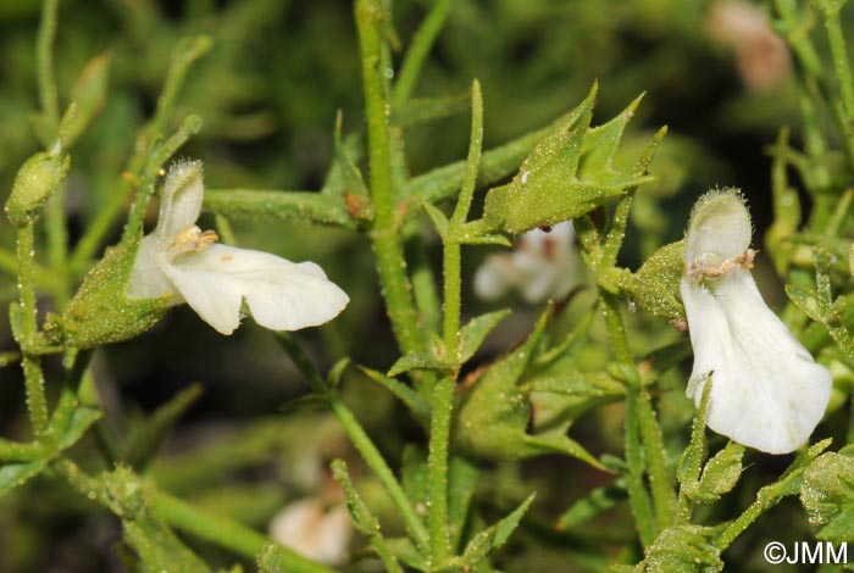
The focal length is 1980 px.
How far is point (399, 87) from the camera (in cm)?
10.3
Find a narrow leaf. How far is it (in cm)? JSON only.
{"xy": [279, 206], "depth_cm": 9.6}
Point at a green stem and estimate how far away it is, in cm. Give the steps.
Position in the image: (632, 428)
Edge pixels: (608, 294), (649, 545)
Apparent span = √((649 − 608)² + (545 − 294)²) = 254 px
Actual span ≈ 1.2 cm
Distance = focal length × actual span / apparent span = 1980 × 1.2 / 254 = 9.4 cm
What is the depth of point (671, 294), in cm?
8.5
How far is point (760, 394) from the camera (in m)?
0.08
